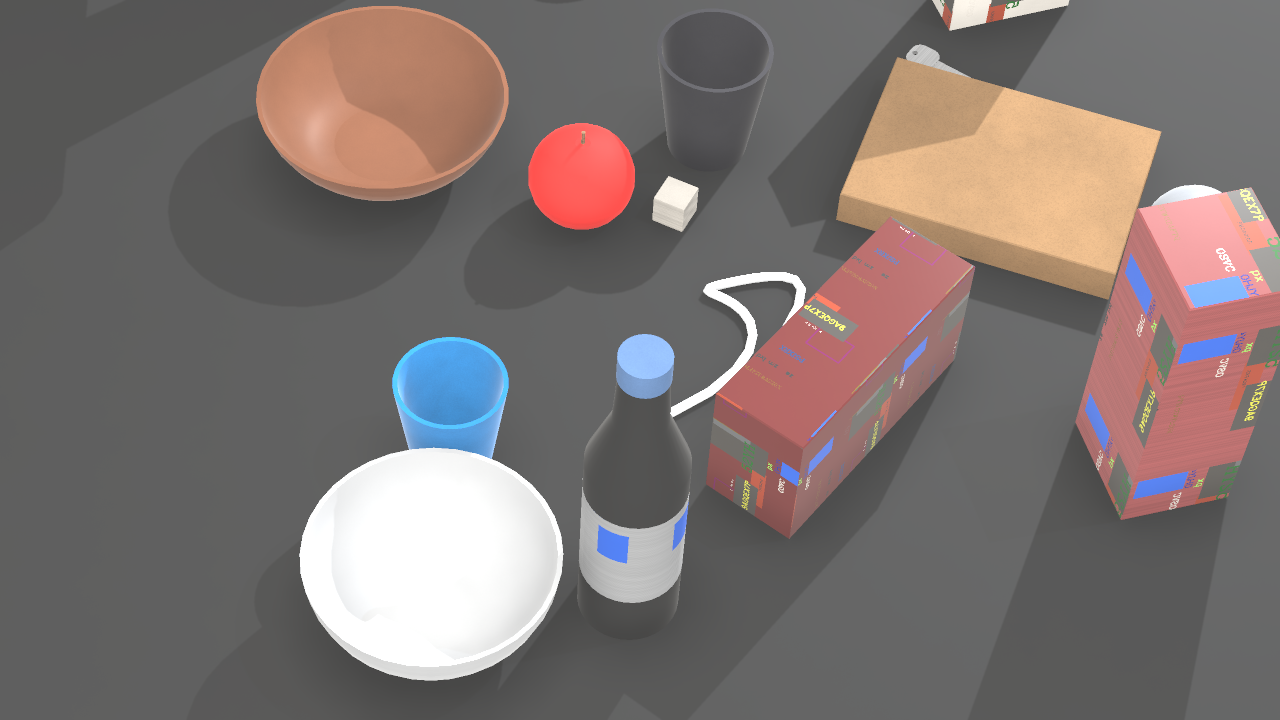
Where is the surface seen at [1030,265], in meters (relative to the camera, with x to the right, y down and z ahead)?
(0.254, -0.062, 1.746)

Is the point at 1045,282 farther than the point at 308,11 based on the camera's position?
No

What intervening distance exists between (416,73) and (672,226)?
21.1 cm

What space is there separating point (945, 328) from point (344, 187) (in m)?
0.393

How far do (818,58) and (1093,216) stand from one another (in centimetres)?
23.8

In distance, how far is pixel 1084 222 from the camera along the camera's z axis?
175.0 cm

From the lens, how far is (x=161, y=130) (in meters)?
1.800

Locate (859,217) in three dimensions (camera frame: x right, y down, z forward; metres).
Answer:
(0.145, -0.094, 1.767)

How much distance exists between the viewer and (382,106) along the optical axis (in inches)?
71.54

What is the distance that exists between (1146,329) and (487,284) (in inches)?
17.09

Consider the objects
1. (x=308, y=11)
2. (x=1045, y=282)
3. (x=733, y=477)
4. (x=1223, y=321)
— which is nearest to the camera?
(x=1223, y=321)

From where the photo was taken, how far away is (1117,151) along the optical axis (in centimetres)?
179.1

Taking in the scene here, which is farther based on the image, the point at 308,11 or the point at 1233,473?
the point at 308,11

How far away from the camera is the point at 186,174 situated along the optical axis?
1777mm

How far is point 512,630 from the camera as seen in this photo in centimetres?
155.2

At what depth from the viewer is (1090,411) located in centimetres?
165.3

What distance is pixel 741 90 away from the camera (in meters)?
1.727
